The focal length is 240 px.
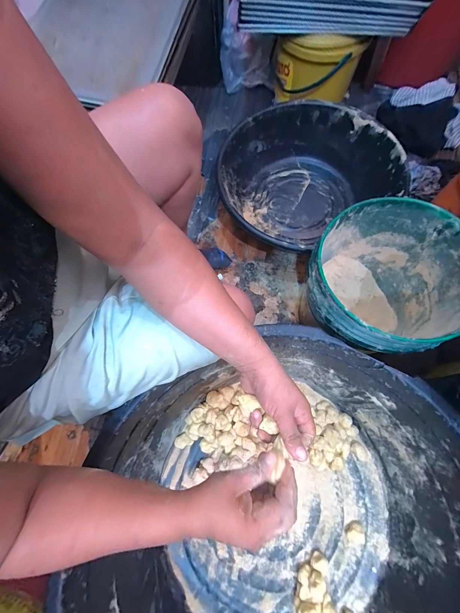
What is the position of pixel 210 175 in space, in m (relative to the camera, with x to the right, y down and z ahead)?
(-0.076, -0.518, 0.943)

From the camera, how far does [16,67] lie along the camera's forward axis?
0.15 metres

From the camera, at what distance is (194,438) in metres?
0.61

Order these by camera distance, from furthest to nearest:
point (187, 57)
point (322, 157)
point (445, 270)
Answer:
1. point (187, 57)
2. point (322, 157)
3. point (445, 270)

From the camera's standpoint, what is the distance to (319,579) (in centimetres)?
49.6

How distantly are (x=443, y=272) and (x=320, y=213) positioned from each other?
0.46m

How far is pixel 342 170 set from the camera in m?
0.88

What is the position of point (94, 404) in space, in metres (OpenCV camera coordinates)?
(-0.206, 0.149, 0.363)

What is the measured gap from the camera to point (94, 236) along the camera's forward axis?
0.782 feet

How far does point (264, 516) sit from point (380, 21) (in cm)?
106.9

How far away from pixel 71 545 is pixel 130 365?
192 millimetres

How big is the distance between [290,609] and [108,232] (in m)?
0.80

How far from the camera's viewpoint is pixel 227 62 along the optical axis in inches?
41.09

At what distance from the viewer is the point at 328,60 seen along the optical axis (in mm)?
675

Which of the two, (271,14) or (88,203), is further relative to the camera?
(271,14)

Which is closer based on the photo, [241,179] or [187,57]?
[241,179]

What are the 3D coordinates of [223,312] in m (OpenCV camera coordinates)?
(-0.009, 0.007, 0.296)

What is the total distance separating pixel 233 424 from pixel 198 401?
4.26 inches

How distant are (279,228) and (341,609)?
978mm

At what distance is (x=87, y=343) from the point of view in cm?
32.2

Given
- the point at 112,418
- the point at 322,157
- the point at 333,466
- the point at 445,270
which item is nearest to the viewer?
the point at 112,418

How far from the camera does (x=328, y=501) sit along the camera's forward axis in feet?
1.88
